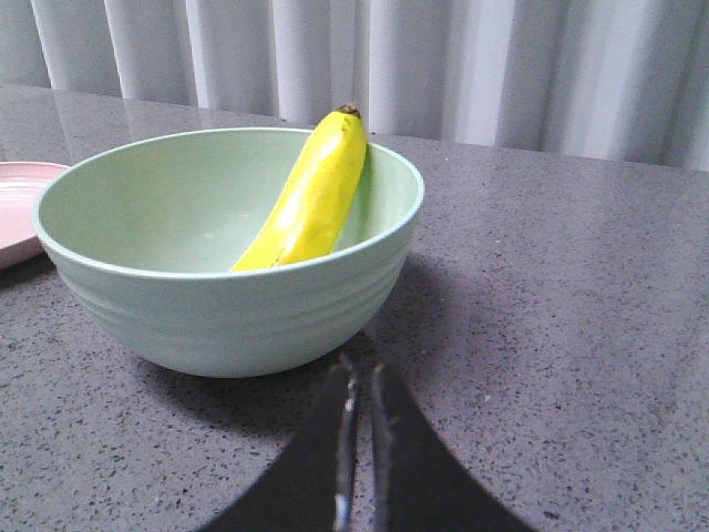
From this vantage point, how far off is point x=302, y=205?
31.7 centimetres
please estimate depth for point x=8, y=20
83.5 centimetres
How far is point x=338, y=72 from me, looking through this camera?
71.6 centimetres
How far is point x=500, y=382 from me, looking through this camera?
29.3 centimetres
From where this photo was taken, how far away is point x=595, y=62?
59.8 centimetres
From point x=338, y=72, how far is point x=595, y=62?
31.0 centimetres
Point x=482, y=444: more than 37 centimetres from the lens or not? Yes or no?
no
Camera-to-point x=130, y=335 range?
23.7 centimetres
